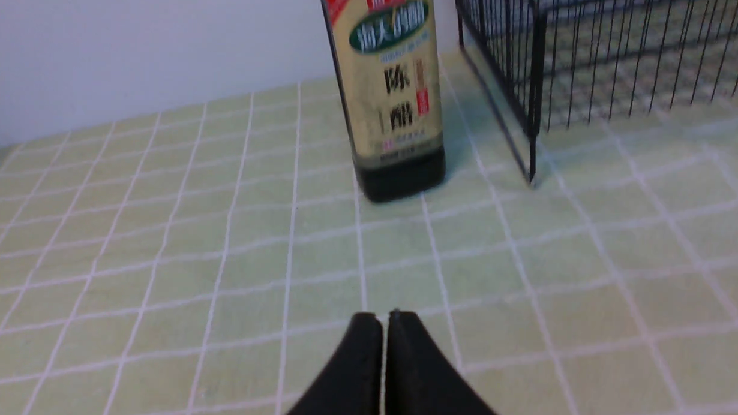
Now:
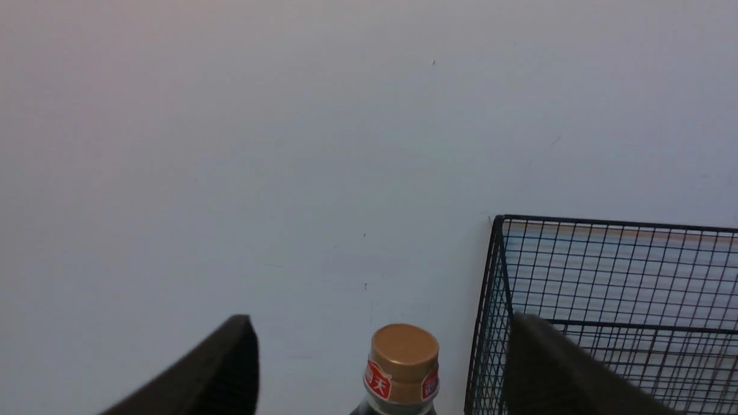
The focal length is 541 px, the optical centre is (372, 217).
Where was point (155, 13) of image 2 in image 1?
out of view
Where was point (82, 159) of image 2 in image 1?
out of view
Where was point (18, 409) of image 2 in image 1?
[52, 120]
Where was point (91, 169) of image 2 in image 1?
out of view
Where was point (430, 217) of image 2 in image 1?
out of view
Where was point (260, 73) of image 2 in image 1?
out of view
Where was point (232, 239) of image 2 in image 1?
out of view
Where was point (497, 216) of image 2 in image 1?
out of view
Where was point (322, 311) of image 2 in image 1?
out of view
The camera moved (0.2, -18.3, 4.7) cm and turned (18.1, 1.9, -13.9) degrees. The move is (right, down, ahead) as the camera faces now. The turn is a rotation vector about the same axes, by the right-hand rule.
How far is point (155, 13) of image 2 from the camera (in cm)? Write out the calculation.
Same point in image 1: out of view, so can't triangulate
Depth ≈ 39.3 cm
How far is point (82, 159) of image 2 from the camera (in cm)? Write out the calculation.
Same point in image 1: out of view, so can't triangulate
Depth ≈ 42.9 cm
